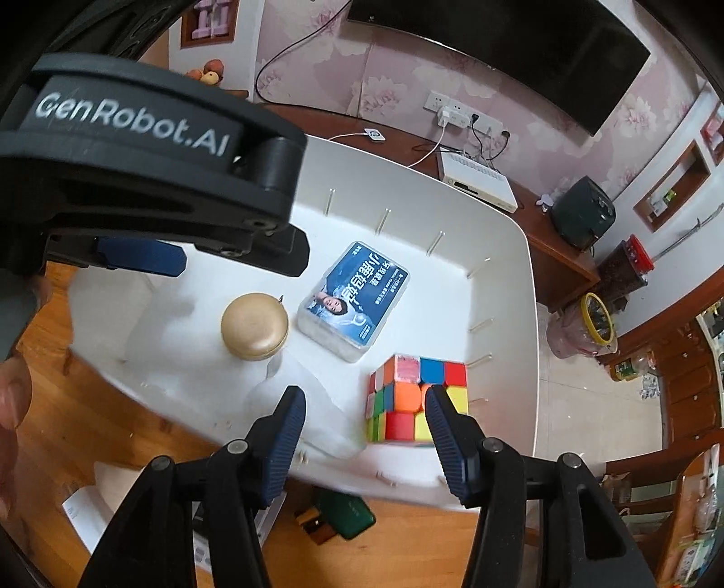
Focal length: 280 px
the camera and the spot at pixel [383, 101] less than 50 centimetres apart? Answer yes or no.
no
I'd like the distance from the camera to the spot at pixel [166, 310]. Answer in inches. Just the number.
7
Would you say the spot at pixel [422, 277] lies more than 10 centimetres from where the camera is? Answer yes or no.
yes
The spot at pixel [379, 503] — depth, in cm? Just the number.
17
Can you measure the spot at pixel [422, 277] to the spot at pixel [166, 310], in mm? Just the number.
236
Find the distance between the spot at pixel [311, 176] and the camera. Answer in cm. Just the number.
24
